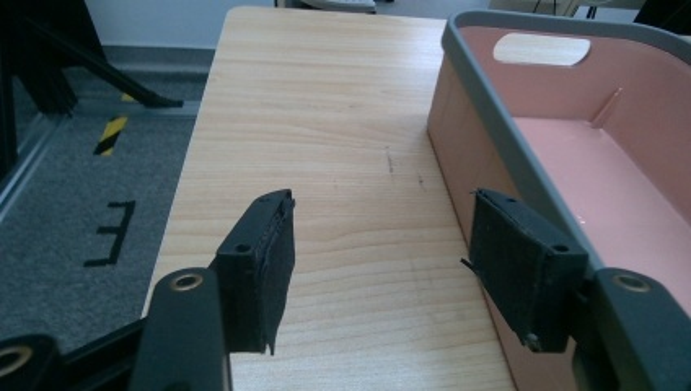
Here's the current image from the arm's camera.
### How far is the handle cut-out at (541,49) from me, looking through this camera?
44.1 centimetres or so.

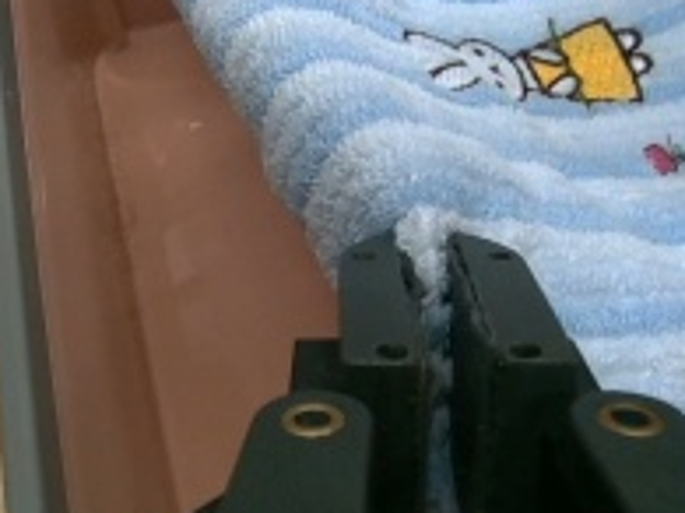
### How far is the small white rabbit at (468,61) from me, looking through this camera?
17.4 centimetres or so.

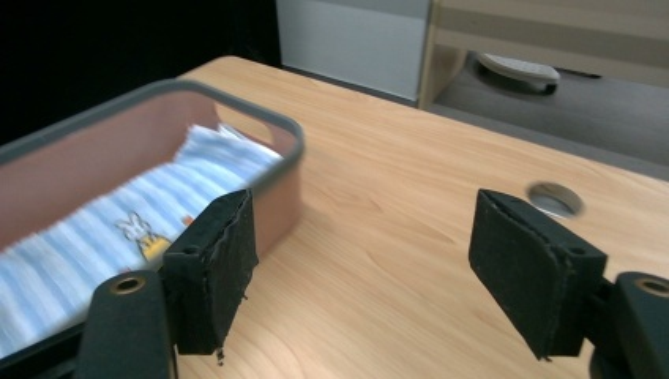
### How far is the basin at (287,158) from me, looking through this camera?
24.7 centimetres or so.

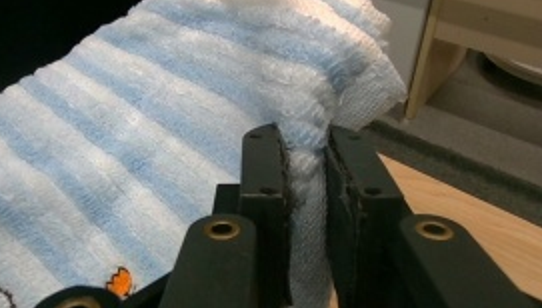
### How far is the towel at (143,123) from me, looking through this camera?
14.1 centimetres or so.

